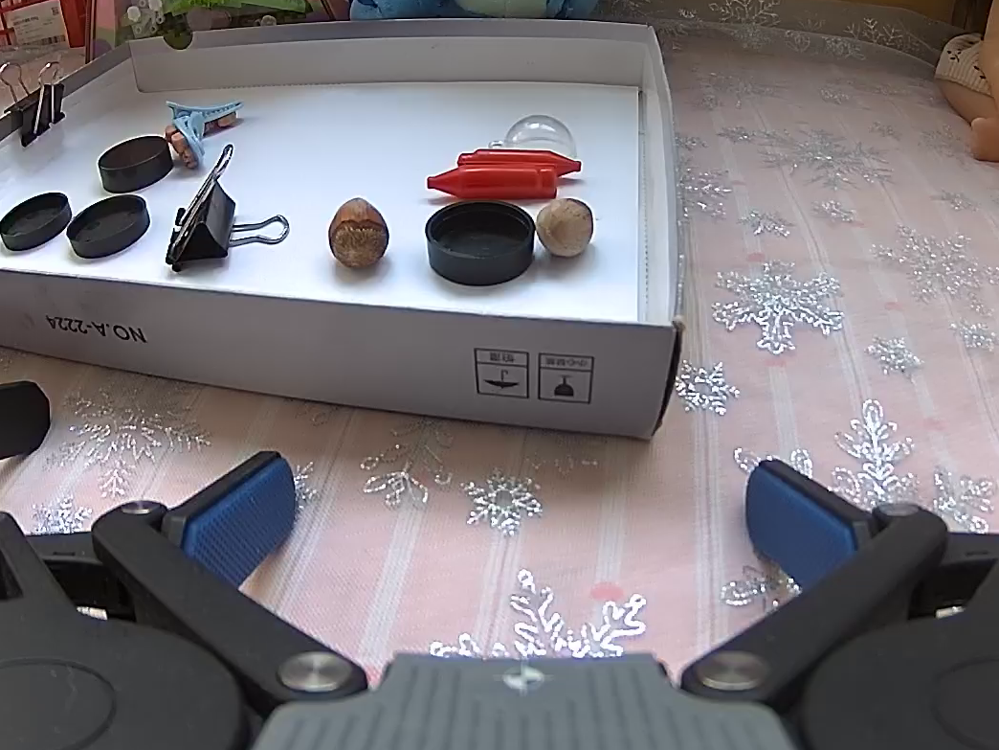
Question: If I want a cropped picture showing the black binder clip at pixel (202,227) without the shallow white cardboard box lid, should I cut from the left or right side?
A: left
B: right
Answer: B

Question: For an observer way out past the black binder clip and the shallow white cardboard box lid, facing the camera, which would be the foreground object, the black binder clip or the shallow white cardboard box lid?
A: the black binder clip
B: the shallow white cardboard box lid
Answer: B

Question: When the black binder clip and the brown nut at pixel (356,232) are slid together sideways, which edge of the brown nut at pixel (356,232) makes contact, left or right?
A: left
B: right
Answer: A

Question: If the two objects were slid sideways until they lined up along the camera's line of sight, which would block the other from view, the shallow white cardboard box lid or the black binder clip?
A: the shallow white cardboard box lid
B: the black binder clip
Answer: B

